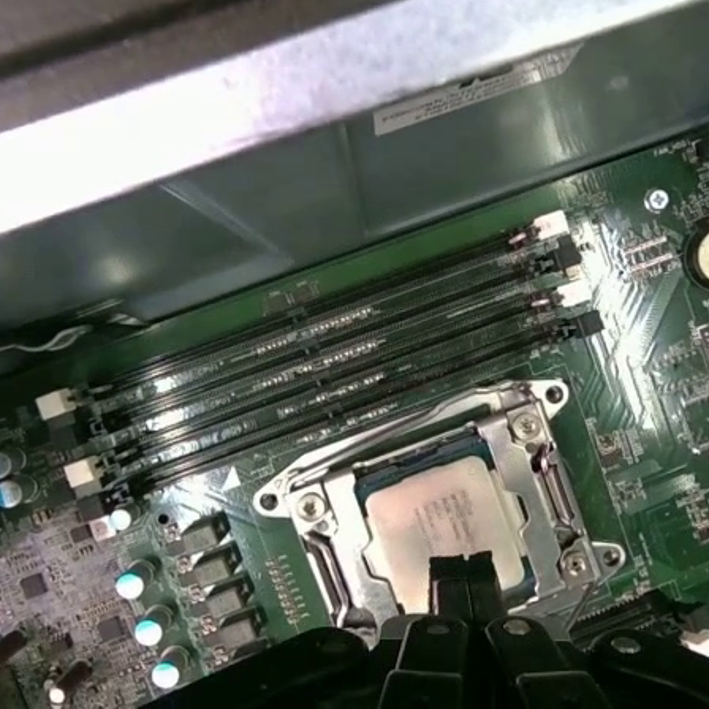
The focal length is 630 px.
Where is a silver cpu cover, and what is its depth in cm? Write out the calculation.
Position in the image: (372, 507)
Edge pixels: (313, 569), (568, 482)
Size in the image = √((568 − 313)² + (569 − 482)²) = 269 px
True size ≈ 8.2 cm
Depth = focal length × true size / size in the image = 630 × 8.2 / 269 = 19.2 cm
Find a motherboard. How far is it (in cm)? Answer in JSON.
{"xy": [583, 380], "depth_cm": 19.9}
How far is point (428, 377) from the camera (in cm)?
19.3
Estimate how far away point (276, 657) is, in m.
0.09
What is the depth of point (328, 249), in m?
0.18
